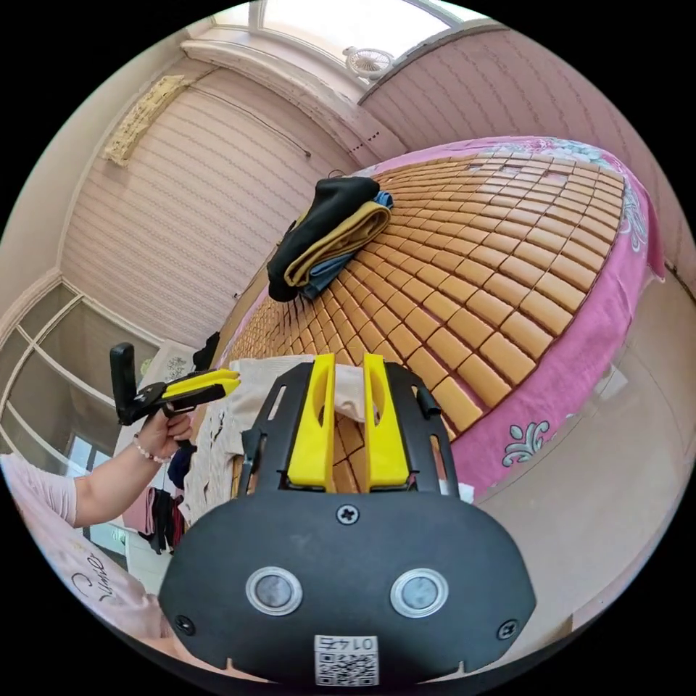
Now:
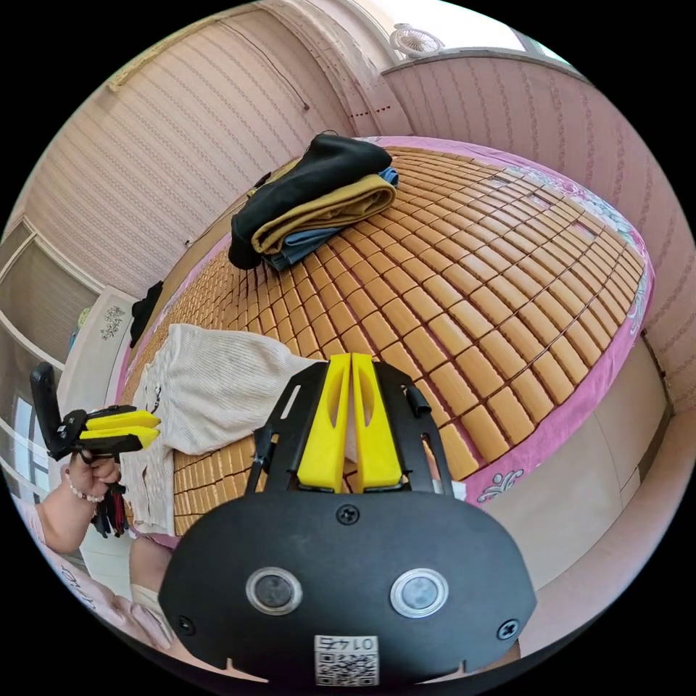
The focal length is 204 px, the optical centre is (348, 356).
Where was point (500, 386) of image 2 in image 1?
[490, 334]
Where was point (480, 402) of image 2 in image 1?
[472, 352]
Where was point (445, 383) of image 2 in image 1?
[440, 345]
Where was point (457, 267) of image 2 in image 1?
[443, 253]
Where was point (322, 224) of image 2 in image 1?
[337, 253]
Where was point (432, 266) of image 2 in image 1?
[424, 259]
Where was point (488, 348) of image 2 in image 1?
[474, 306]
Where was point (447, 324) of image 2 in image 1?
[439, 299]
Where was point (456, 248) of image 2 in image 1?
[442, 238]
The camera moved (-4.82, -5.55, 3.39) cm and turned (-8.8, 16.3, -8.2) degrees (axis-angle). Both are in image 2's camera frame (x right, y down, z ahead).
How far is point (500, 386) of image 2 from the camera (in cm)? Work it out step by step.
Match in image 1: (490, 334)
Lens distortion: too large to triangulate
Depth by eye ≈ 14.3 cm
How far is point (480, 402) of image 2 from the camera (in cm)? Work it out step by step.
Match in image 1: (472, 352)
Lens distortion: too large to triangulate
Depth by eye ≈ 14.7 cm
